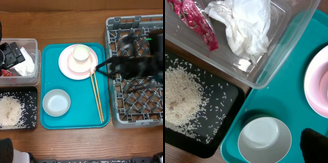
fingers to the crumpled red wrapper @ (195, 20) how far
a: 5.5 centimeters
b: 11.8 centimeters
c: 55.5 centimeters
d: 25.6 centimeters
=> d
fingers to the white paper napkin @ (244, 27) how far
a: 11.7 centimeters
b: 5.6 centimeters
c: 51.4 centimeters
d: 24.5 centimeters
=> d
